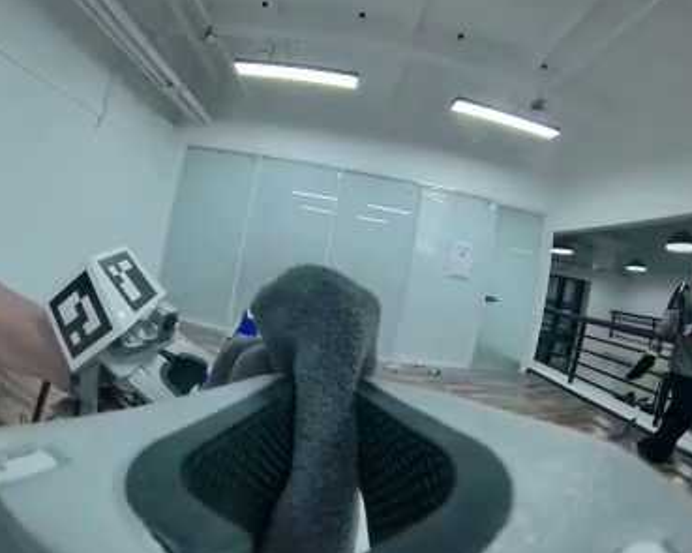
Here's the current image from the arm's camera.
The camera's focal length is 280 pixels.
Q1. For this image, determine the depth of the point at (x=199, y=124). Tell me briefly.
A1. Close to 10.6 feet.

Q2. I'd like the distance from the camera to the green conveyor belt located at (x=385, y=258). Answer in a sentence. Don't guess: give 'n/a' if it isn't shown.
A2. n/a

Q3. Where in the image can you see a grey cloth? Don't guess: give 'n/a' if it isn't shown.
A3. (x=315, y=409)

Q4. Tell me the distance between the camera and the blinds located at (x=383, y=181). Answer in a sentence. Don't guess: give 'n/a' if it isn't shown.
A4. n/a

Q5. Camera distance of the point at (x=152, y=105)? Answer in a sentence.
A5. The camera is 8.5 feet from the point at (x=152, y=105).

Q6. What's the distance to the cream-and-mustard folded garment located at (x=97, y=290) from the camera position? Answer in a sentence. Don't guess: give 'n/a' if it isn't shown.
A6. n/a

